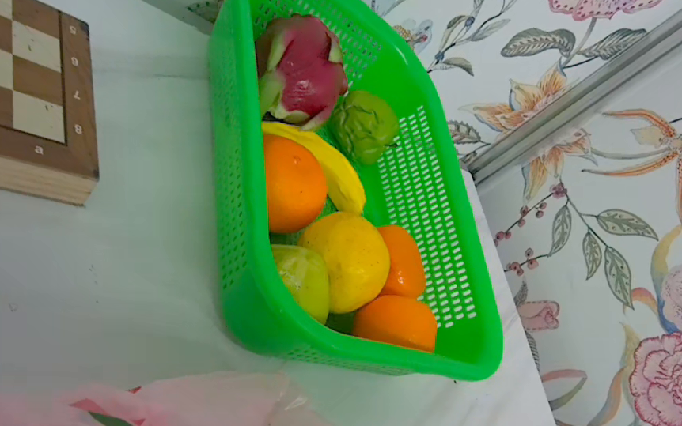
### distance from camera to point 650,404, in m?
Looks like 0.644 m.

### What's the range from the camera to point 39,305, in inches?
Roughly 12.4 in from the viewpoint.

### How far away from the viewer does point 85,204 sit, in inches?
About 14.4 in from the camera.

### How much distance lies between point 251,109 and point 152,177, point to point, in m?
Estimated: 0.100 m.

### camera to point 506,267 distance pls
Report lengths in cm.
84.5 cm.

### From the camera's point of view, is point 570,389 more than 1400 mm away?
No

